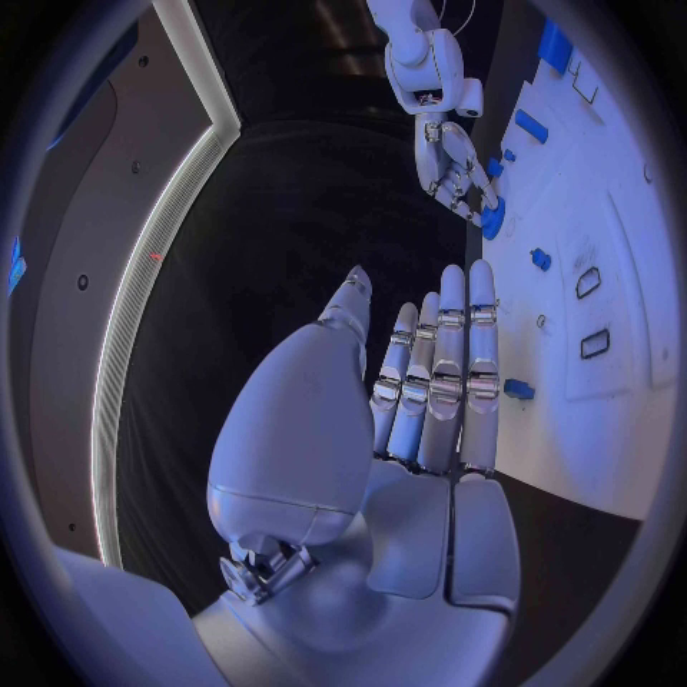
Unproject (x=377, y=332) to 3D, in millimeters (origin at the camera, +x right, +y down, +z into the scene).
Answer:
(116, -40, 708)

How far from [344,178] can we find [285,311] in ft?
1.981

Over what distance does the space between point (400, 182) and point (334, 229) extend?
383 mm

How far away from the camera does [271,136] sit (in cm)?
94.8

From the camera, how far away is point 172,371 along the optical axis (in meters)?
0.785

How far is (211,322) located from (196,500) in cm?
72.6

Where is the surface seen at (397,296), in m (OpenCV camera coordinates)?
(0.200, -0.153, 0.727)

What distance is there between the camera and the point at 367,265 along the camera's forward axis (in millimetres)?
754

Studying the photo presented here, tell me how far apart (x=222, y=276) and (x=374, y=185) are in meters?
0.815

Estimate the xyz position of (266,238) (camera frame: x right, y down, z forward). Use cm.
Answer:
(-37.1, -40.9, 82.1)

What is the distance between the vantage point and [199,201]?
0.925 m

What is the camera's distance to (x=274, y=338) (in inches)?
29.61

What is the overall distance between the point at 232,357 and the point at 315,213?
636mm

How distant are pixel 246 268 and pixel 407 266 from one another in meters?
0.712

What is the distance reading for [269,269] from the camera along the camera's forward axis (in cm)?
79.7

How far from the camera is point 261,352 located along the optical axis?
74.8 centimetres

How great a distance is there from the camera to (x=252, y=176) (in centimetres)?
89.7

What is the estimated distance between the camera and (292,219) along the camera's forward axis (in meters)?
0.821
